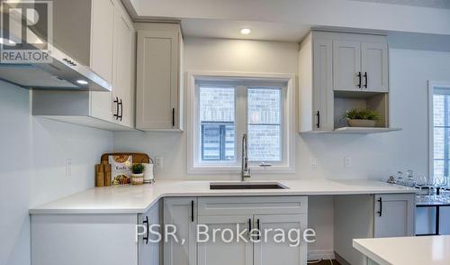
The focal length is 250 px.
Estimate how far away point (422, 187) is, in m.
2.83
